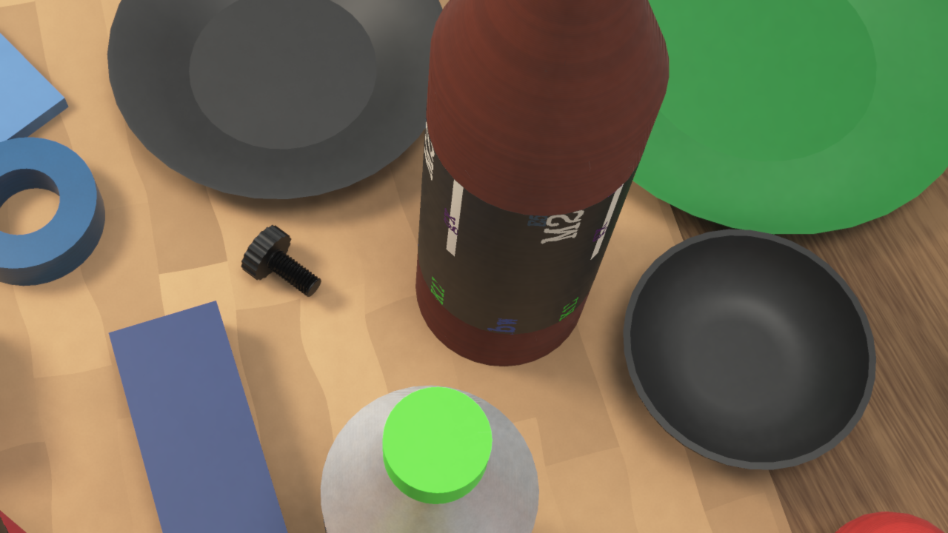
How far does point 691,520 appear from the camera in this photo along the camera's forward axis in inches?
21.28

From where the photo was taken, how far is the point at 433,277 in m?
0.516

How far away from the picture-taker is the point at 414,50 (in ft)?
1.997

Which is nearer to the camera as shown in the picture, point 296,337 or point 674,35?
point 296,337

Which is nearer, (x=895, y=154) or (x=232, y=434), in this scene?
(x=232, y=434)

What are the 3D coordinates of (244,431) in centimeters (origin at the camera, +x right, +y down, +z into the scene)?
(-9.2, 6.6, 51.5)

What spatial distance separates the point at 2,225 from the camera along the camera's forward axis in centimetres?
57.4

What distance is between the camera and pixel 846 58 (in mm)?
634

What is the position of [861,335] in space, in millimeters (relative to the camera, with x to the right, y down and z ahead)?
(165, 29, 550)

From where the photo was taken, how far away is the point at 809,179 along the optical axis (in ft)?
1.966

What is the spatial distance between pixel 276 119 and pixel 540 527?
222mm

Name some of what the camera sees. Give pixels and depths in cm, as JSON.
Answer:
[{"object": "bottle", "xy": [429, 468], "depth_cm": 35.1}, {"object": "plate", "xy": [273, 88], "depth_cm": 60.6}]

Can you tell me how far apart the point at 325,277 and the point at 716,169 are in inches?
7.35

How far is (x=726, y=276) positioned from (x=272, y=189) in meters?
0.205

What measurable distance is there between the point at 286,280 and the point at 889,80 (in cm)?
30.7

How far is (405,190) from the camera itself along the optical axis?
1.948ft

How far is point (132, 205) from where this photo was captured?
0.582m

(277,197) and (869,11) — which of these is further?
(869,11)
